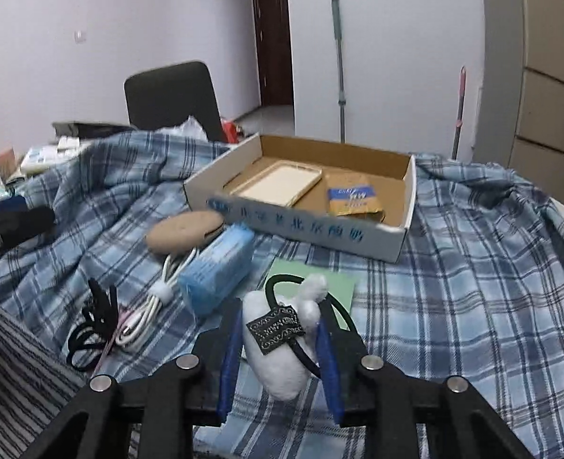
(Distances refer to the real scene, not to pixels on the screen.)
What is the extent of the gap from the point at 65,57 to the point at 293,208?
6.091 feet

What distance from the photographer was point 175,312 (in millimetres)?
216

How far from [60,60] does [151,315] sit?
1843 millimetres

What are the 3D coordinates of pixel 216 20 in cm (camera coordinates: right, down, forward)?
(-70.0, -230.7, 253.3)

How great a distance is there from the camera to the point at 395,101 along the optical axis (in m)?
1.210

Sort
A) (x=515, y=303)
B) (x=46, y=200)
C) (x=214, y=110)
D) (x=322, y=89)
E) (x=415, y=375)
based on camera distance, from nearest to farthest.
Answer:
(x=415, y=375)
(x=515, y=303)
(x=46, y=200)
(x=214, y=110)
(x=322, y=89)

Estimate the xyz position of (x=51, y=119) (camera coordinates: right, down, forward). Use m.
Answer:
(-1.321, -0.639, 1.193)

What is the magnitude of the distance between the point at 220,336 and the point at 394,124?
141.8 centimetres

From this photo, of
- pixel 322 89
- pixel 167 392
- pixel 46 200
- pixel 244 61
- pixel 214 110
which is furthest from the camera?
pixel 244 61

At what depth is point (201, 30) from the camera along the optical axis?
7.689ft

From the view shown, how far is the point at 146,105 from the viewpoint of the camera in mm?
953

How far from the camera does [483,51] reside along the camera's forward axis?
2.974ft

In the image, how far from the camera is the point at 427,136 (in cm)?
124.7

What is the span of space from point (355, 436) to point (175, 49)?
278.0 cm

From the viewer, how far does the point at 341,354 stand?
0.085m

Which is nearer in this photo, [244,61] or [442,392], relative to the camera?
[442,392]

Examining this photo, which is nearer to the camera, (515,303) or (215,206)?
(515,303)

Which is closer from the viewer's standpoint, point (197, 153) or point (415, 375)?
point (415, 375)

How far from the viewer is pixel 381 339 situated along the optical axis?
18.7 centimetres

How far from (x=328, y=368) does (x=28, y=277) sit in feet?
1.088

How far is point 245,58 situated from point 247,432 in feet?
13.108

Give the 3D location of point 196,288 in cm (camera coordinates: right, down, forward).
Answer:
(-5.8, 4.0, 18.8)

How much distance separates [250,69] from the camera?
3.518 meters
